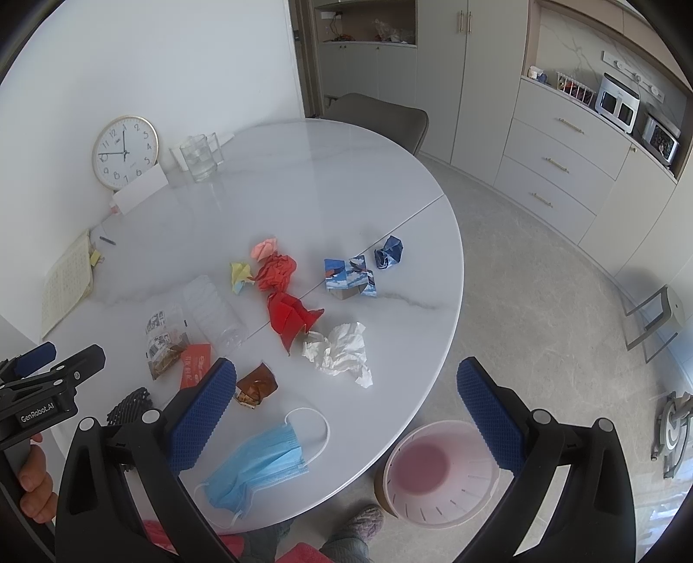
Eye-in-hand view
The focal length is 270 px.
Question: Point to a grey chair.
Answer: (377, 116)

